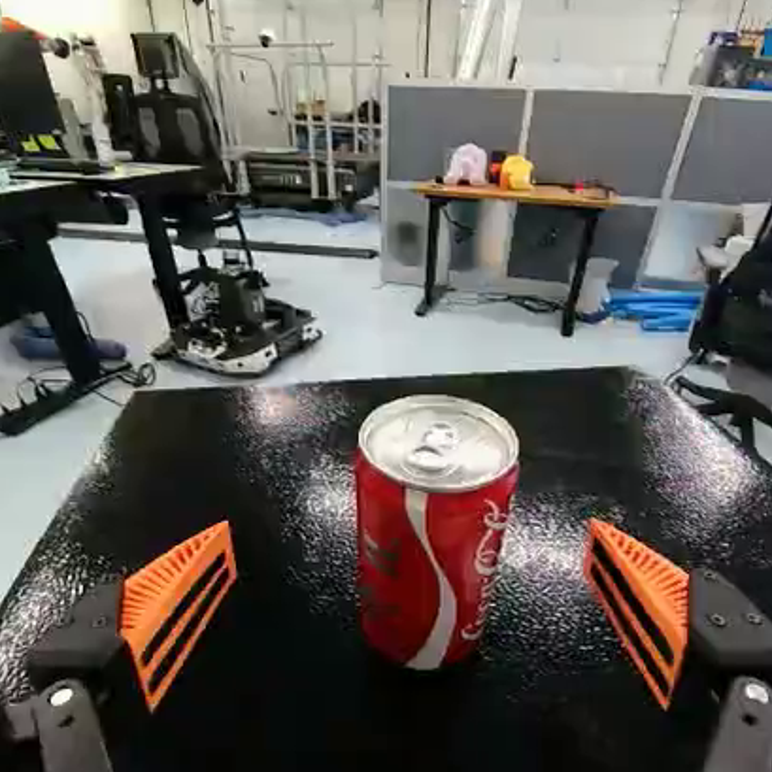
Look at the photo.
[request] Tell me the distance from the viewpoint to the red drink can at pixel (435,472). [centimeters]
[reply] 14.6 centimeters.
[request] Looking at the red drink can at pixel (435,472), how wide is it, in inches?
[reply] 2.0 inches.
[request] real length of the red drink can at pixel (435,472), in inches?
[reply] 4.5 inches.
